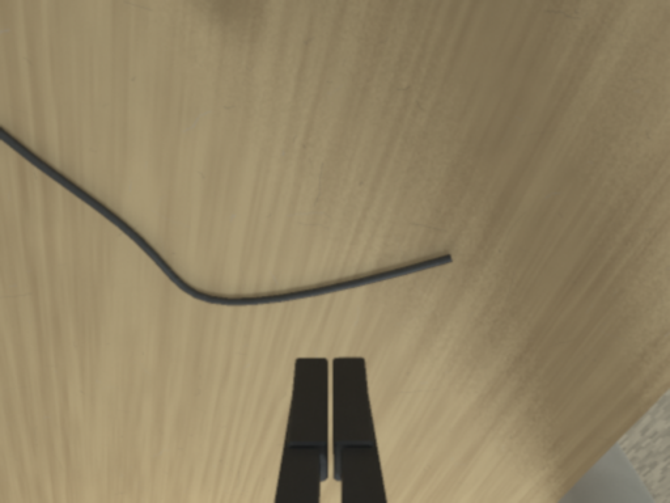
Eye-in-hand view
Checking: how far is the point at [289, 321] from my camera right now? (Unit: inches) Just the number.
9.5
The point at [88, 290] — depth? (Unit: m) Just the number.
0.237
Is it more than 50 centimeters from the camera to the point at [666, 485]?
yep
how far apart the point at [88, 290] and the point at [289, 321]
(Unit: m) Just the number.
0.118
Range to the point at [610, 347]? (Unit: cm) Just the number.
24.2
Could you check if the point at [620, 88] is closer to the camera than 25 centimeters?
yep
